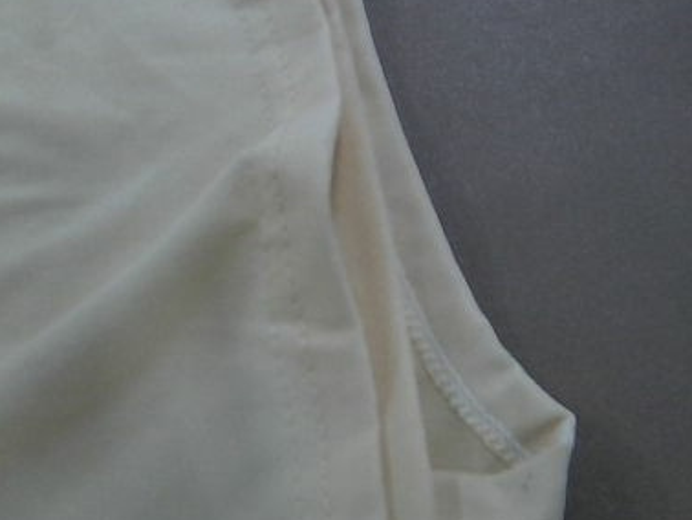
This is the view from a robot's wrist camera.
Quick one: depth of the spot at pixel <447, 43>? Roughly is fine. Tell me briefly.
Measured from the camera, the spot at pixel <447, 43> is 20cm away.
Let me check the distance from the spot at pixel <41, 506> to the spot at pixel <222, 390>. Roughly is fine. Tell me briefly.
Between the spot at pixel <41, 506> and the spot at pixel <222, 390>, the distance is 4cm.
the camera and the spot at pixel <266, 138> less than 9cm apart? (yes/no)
no
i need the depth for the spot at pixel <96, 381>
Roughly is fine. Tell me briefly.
From the viewpoint of this photo, the spot at pixel <96, 381> is 18cm away.
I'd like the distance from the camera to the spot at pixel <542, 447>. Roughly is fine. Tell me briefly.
From where the picture was taken, the spot at pixel <542, 447> is about 17cm away.
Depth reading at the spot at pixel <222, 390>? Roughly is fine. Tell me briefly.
The camera sees the spot at pixel <222, 390> at a depth of 17cm.
